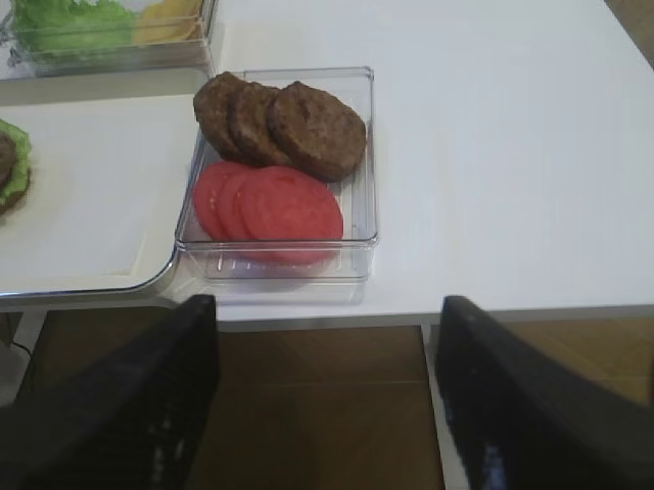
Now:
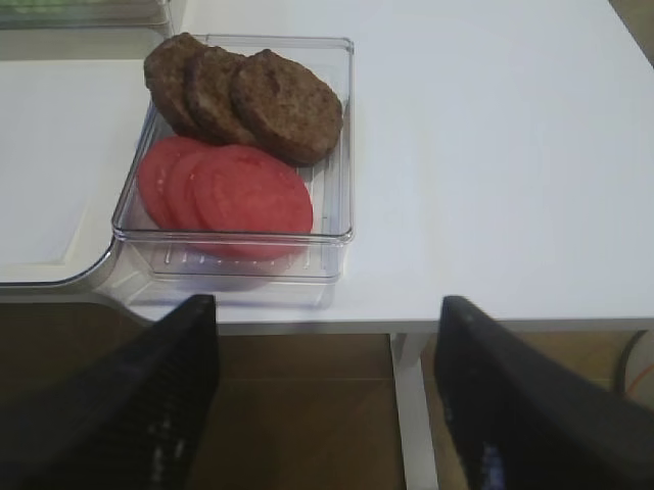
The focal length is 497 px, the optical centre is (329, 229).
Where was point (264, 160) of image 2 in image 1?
[298, 178]
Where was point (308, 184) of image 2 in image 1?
[337, 196]
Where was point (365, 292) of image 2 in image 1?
[391, 289]
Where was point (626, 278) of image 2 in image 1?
[630, 269]
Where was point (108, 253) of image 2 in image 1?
[171, 263]
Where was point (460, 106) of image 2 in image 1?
[473, 120]
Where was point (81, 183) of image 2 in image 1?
[142, 205]
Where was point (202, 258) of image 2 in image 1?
[249, 265]
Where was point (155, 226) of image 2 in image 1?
[209, 237]
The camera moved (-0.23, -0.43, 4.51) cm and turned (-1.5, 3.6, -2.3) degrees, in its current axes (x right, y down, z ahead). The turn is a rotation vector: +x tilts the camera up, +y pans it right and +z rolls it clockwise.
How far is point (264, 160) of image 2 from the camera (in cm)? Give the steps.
In image 1: (298, 178)
Lens distortion: small
Without the rotation = (298, 178) rotated by (1.5, -3.6, 2.3) degrees = (269, 163)
Parallax in x = 269 - 264 = 5 px, too small to triangulate
Estimated depth: about 33.5 cm
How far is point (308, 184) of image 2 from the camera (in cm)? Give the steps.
In image 1: (337, 196)
Lens distortion: small
Without the rotation = (337, 196) rotated by (1.5, -3.6, 2.3) degrees = (307, 183)
Parallax in x = 307 - 308 = -1 px, too small to triangulate
Estimated depth: about 35.8 cm
